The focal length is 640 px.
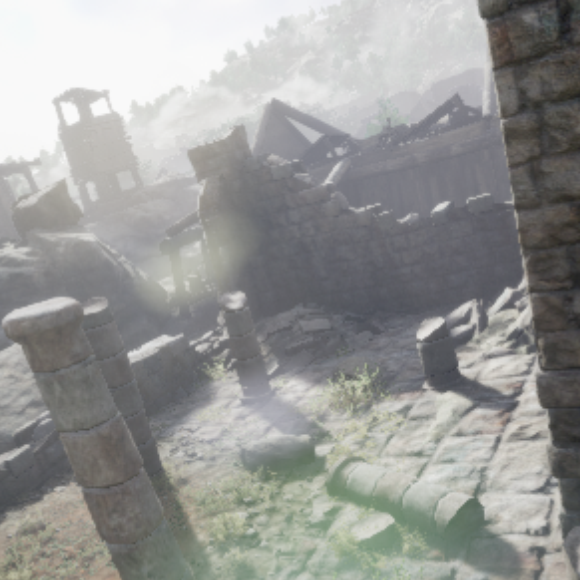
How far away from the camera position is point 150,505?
4.94 meters

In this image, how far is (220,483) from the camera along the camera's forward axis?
982cm

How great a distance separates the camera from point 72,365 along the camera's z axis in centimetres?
453

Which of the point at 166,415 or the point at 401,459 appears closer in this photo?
the point at 401,459

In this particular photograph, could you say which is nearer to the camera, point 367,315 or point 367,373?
point 367,373

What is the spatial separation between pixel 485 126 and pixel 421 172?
2312mm

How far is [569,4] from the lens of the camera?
4.81 metres

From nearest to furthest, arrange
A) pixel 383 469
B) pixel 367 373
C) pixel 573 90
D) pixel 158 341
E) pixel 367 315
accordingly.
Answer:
pixel 573 90
pixel 383 469
pixel 367 373
pixel 158 341
pixel 367 315

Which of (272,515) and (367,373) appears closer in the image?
(272,515)

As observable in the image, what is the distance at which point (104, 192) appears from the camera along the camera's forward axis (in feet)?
152

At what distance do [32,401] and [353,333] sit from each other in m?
7.71

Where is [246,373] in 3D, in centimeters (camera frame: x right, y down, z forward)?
(-96, 176, 1303)

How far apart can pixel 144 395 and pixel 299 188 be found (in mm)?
6963

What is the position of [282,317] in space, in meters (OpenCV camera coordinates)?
(-0.28, 0.76, 16.35)

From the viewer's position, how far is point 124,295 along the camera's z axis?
22.0 m

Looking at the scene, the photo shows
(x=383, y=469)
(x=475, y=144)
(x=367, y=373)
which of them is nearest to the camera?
(x=383, y=469)

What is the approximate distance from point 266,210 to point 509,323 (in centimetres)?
748

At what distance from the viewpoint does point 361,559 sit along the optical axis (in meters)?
6.98

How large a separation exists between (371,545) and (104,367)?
478 centimetres

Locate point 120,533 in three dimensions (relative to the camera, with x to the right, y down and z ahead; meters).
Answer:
(-1.35, 1.93, 4.79)

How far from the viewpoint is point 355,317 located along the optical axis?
53.1 feet

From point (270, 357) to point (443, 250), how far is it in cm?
503

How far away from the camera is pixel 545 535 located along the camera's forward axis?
22.8 ft
